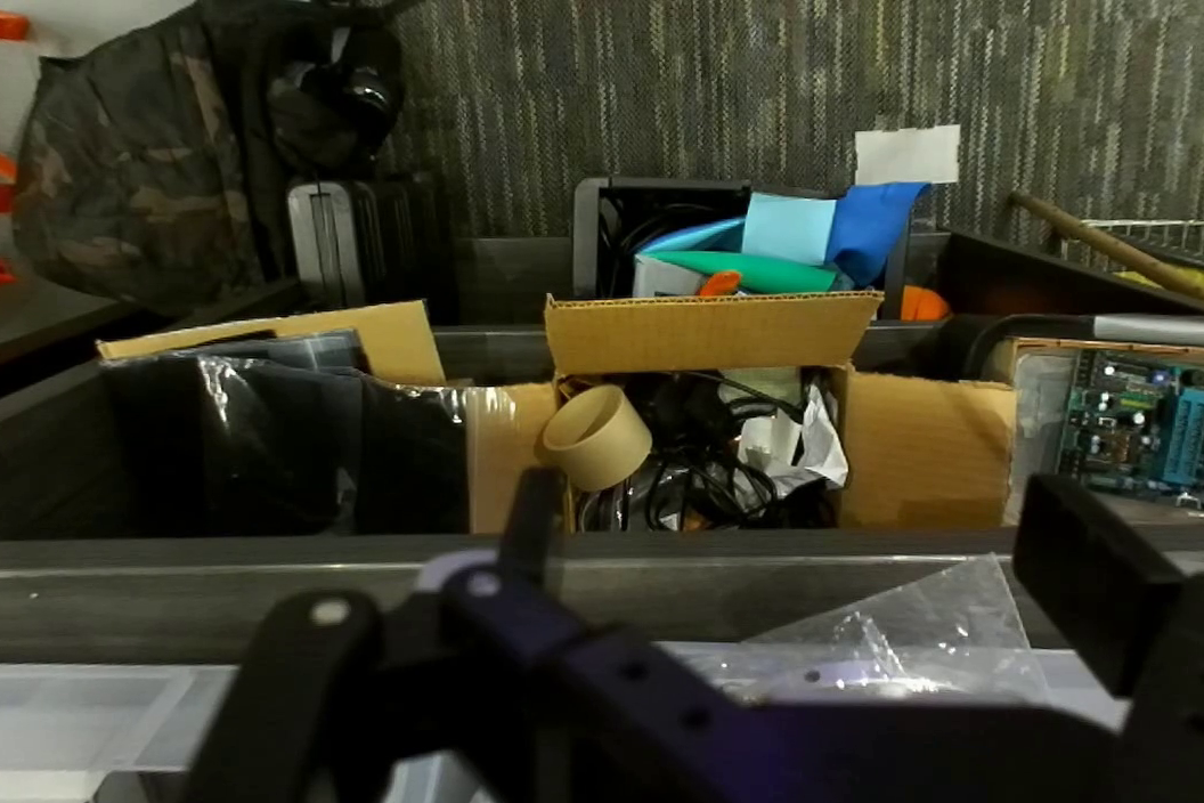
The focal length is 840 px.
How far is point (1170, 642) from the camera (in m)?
0.096
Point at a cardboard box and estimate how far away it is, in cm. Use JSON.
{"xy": [927, 429], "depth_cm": 57.7}
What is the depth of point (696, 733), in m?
0.081
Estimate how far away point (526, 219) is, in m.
1.184
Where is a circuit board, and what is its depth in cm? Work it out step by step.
Location: (1155, 426)
Edges: (1142, 500), (1166, 361)
Size in pixels = sqrt((1166 - 1142)^2 + (500 - 361)^2) = 141 px
Physical size ≈ 10.2 cm
Distance = focal length * physical size / size in pixels = 840 * 10.2 / 141 = 60.8 cm
